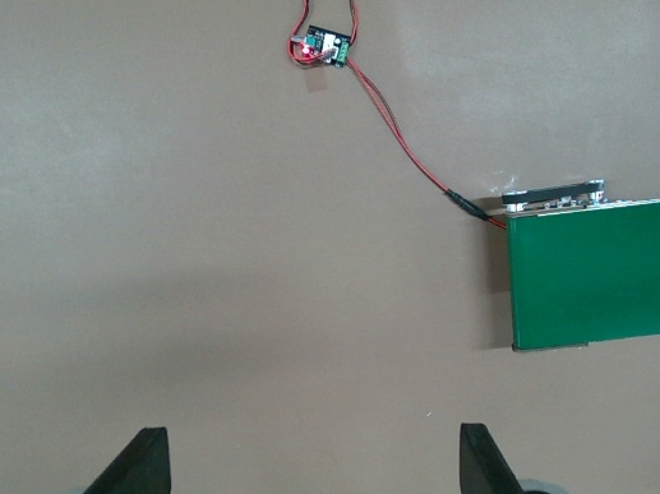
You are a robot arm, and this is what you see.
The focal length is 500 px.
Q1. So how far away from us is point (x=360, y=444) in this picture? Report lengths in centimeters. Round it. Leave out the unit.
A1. 64

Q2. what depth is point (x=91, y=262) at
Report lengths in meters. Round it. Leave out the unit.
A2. 0.61

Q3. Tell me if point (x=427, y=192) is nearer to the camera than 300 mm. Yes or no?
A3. No.

